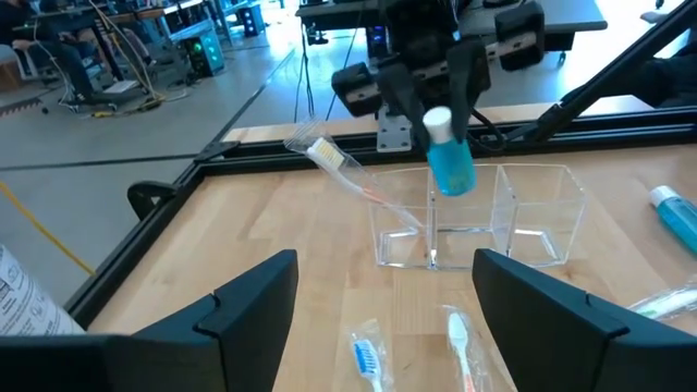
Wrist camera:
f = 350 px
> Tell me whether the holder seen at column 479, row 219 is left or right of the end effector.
right
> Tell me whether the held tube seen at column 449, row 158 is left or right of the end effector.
right
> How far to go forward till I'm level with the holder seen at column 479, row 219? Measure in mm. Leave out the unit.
268
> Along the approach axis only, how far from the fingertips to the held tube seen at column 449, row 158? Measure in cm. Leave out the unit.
18
